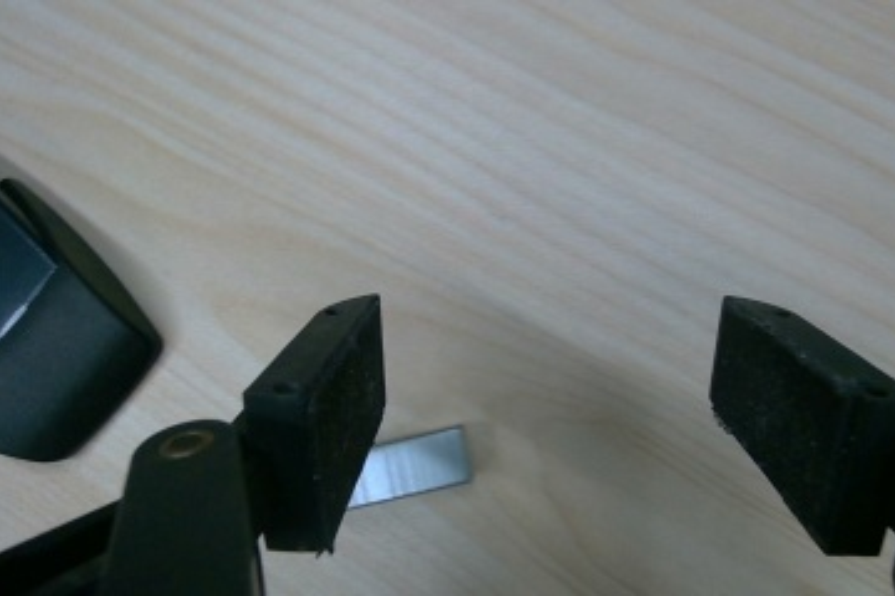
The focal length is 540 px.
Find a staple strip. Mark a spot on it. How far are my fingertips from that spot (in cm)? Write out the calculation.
Where the fingertips would meet: at (544, 329), depth ≈ 11.2 cm
Staple strip: at (411, 470), depth ≈ 12.1 cm
Ahead = object depth - fingertip depth = 12.1 - 11.2 = 0.9 cm
Right of the fingertips ≈ -2.9 cm
Down from the fingertips ≈ 3.2 cm
Distance = √(ahead² + right² + down²) = √(0.9² + (-2.9)² + 3.2²) = 4.4 cm
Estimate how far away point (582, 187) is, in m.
0.139
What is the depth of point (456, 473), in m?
0.120
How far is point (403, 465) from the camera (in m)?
0.121
